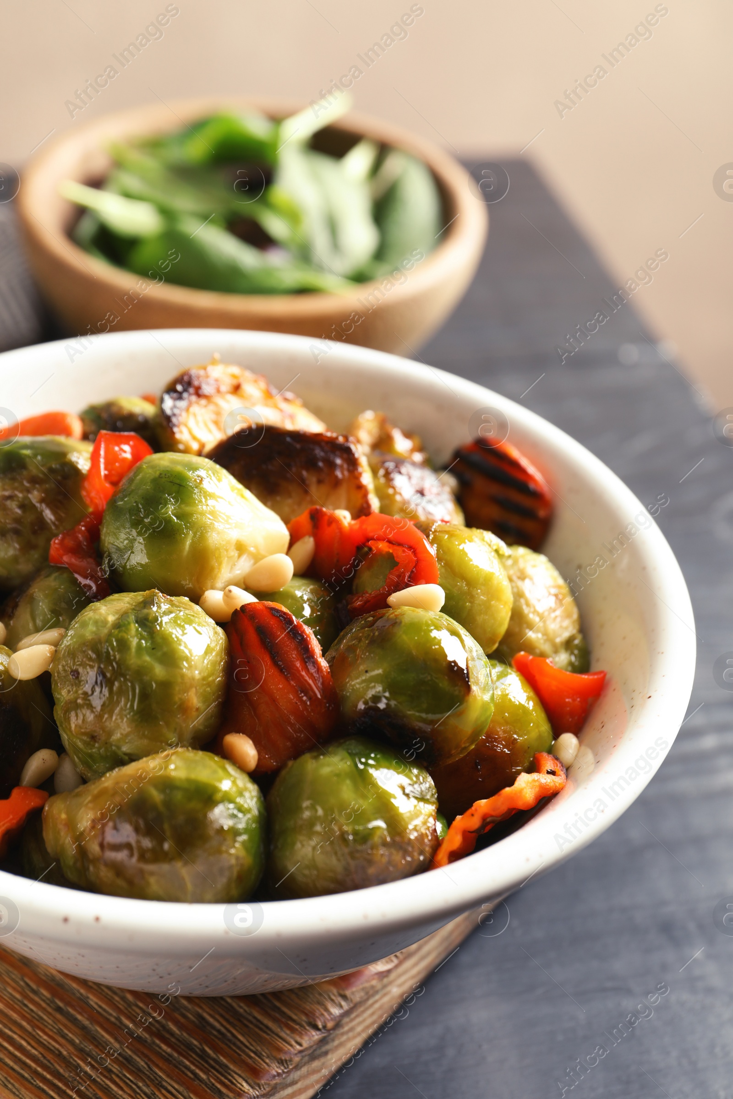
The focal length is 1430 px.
Operator: Find the depth of the salad greens near (257, 208). Tell me briefly.
Robot: About 0.429 m.
Operator: Find the depth of the caramelized vegetable piece near (277, 685). Tell me briefly.
Robot: About 0.255 m.
Operator: Find the depth of the wooden bowl near (214, 309). Tell me briefly.
Robot: About 0.369 m.
Operator: Find the depth of the roasted brussels sprout near (161, 830). Tell me briefly.
Robot: About 0.239 m.
Operator: Find the depth of the grilled carrot slice near (502, 492). Tell me briefly.
Robot: About 0.309 m.
